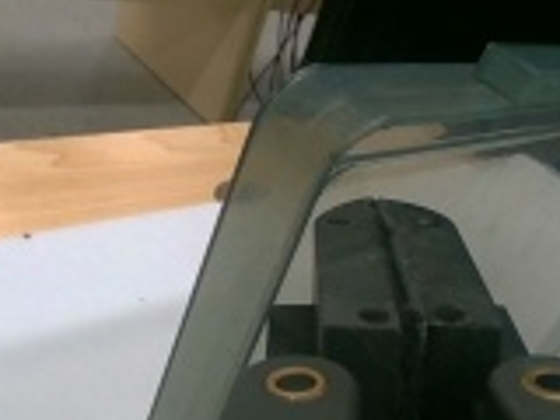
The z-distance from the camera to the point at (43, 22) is two hundred fourteen centimetres.
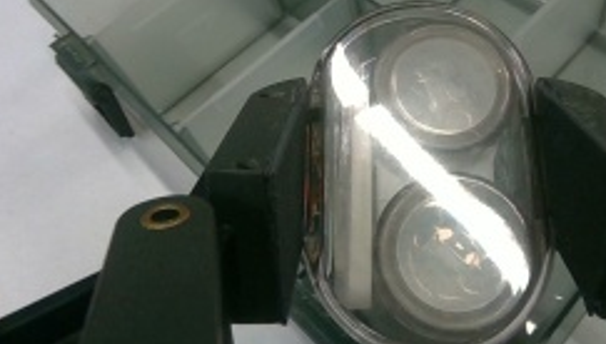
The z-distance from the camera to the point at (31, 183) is twenty centimetres.
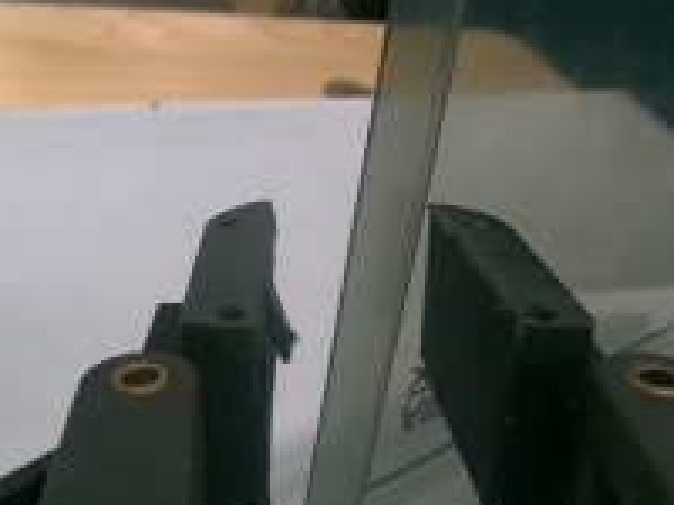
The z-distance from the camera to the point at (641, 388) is seven centimetres.
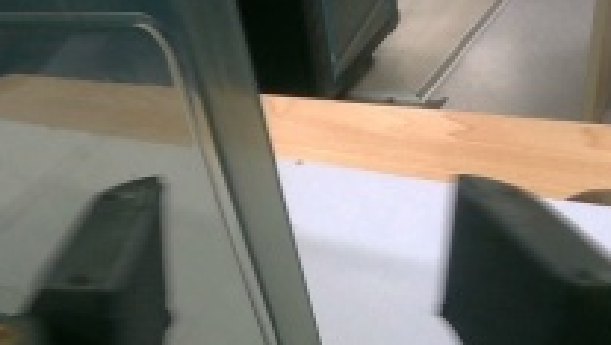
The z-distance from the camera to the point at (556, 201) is twenty-nine centimetres.
